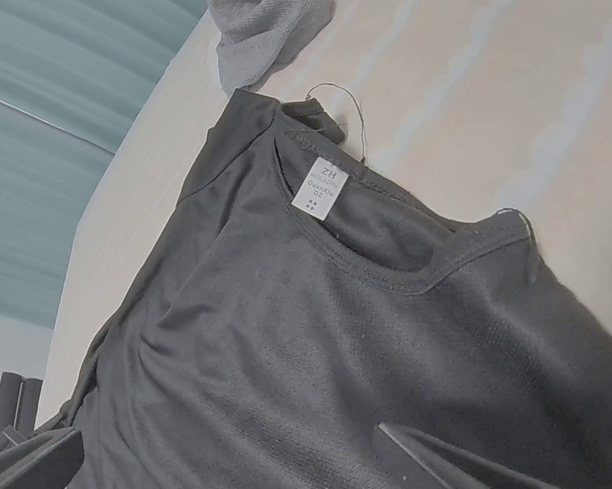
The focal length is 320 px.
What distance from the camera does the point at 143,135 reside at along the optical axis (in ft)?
2.693

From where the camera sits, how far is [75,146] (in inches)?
52.36

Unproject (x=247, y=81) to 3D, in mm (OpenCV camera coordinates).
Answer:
(-58, -184, 338)

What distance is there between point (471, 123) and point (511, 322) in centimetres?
10.7

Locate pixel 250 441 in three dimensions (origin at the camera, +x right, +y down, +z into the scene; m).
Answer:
(-0.027, 0.114, 0.163)

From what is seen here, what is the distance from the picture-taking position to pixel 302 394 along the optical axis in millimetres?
157

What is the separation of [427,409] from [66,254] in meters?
2.237

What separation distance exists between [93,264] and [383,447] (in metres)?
0.790

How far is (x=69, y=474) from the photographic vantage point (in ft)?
0.195

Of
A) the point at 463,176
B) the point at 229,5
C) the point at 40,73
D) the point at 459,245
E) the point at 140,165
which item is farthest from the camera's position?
the point at 40,73

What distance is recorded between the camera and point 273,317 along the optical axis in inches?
7.68

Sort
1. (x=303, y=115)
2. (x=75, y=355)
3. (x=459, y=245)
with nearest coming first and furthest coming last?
1. (x=459, y=245)
2. (x=303, y=115)
3. (x=75, y=355)

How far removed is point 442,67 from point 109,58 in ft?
5.094

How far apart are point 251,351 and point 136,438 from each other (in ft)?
0.562

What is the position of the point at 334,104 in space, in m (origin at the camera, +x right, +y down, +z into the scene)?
(0.025, -0.109, 0.247)

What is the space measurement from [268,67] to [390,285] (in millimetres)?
280

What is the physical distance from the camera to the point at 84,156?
138.4 centimetres

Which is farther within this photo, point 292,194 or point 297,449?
point 292,194

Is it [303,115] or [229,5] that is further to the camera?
[229,5]

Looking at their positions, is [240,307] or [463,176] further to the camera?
[240,307]

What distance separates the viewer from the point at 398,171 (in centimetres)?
18.6

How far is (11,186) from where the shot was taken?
1.278 meters

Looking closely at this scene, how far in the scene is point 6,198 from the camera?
129.8cm
